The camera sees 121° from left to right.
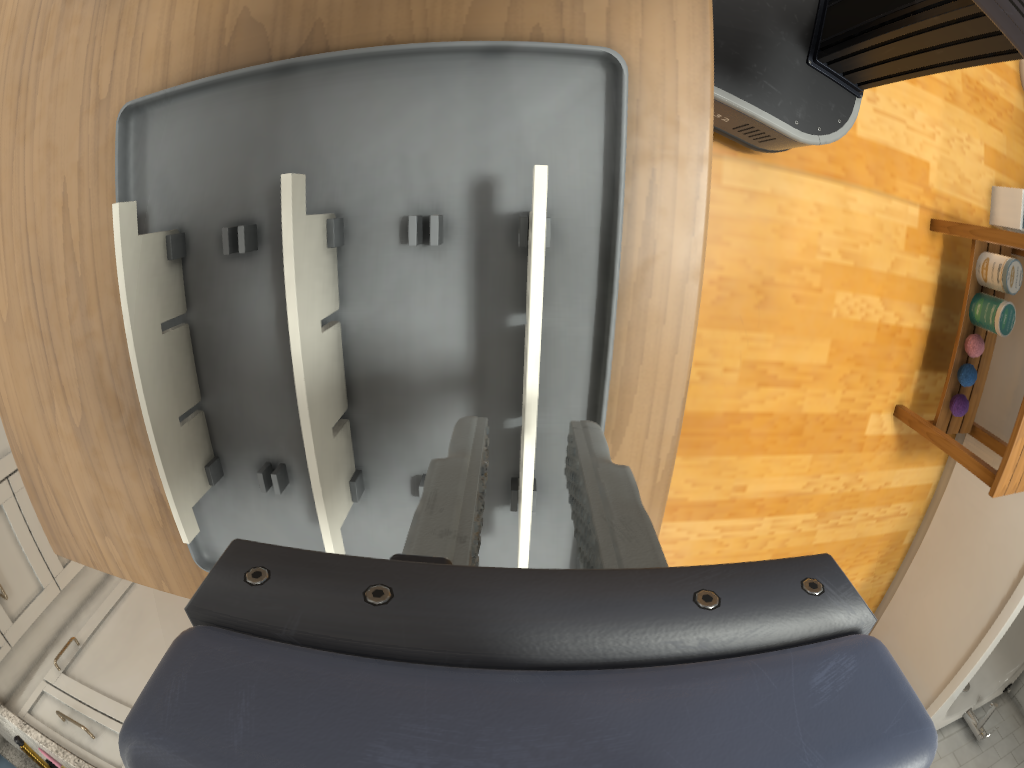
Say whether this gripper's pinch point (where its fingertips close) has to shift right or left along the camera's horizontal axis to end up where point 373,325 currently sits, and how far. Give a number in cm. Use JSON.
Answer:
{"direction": "left", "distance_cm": 7.5}

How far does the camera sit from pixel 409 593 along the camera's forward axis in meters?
0.067

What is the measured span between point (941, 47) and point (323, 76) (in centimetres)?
75.2

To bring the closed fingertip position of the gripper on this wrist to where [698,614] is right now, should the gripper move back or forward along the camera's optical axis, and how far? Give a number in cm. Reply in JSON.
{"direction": "back", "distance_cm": 9.9}

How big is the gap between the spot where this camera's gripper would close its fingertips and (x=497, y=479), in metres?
0.111

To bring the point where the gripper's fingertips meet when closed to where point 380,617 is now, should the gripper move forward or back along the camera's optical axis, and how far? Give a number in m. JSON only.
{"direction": "back", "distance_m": 0.101}

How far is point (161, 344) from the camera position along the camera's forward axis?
212 mm

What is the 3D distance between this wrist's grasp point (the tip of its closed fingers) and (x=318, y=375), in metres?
0.109

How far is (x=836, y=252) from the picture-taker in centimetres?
95.5

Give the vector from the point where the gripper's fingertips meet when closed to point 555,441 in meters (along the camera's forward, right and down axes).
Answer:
(0.096, 0.018, 0.010)

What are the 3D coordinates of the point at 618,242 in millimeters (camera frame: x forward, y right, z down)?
(210, 48, -64)

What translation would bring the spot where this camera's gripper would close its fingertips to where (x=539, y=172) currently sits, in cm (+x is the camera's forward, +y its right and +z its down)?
(0.2, 0.5, -9.8)

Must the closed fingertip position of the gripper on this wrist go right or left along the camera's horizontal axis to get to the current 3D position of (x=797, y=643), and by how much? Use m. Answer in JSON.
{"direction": "right", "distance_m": 0.038}

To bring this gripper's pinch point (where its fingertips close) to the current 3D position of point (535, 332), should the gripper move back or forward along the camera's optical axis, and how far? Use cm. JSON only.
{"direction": "forward", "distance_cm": 2.4}

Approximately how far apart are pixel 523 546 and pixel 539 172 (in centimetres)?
16.6

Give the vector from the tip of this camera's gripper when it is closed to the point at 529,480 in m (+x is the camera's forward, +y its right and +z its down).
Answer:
(0.047, 0.002, 0.022)

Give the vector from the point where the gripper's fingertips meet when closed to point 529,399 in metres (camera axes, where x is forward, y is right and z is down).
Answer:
(0.034, 0.002, -0.014)

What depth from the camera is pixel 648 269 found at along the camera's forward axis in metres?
0.229

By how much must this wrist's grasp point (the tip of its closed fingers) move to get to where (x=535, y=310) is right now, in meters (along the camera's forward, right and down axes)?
(0.021, 0.004, -0.049)

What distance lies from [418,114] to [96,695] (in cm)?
146.5
